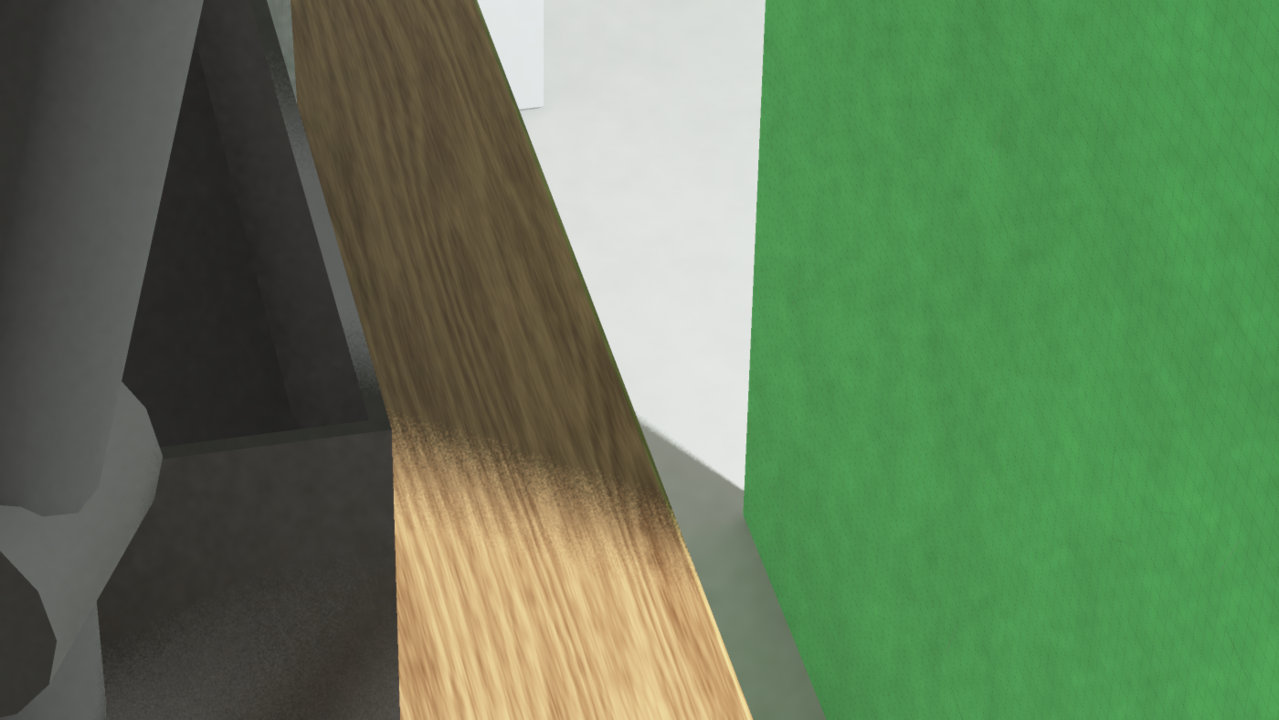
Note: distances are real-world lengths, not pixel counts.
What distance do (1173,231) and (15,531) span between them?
0.815 metres

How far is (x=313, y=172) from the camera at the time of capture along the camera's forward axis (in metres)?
1.048

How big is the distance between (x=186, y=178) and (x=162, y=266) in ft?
0.165

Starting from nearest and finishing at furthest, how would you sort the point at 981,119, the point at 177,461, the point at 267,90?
the point at 177,461
the point at 267,90
the point at 981,119

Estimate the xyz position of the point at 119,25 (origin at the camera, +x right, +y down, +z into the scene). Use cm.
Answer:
(-10.4, -6.7, 74.9)

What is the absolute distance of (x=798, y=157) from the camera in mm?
2161

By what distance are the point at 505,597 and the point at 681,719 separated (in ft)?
0.236

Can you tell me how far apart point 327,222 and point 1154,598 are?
2.293 feet

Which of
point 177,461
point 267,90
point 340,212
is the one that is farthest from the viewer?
point 340,212

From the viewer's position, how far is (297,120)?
1069mm

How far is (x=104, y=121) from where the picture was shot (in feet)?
2.510

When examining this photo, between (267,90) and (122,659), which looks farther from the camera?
(267,90)

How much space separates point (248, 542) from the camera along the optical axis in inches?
38.10

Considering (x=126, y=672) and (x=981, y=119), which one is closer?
(x=126, y=672)

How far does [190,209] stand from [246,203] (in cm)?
3.3

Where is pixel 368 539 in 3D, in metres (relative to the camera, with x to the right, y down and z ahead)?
(-0.071, 0.047, 0.977)

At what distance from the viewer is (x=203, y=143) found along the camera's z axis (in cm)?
126.8

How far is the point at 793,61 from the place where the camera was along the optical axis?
2145 millimetres

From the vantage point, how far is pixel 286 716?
3.303 feet

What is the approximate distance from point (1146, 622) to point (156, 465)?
0.845 metres

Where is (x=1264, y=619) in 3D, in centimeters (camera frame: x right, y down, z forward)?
(25.1, 10.4, 150.7)

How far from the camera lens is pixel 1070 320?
1705 millimetres
